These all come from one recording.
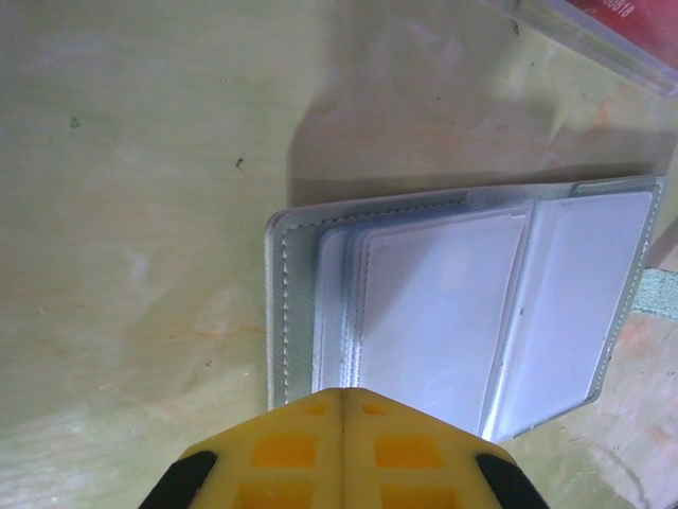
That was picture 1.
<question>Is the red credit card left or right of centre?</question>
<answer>right</answer>
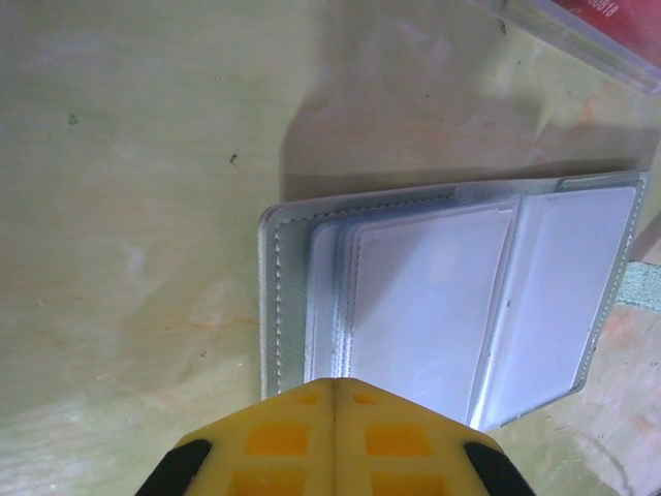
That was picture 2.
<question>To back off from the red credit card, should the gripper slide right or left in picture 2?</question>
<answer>left</answer>
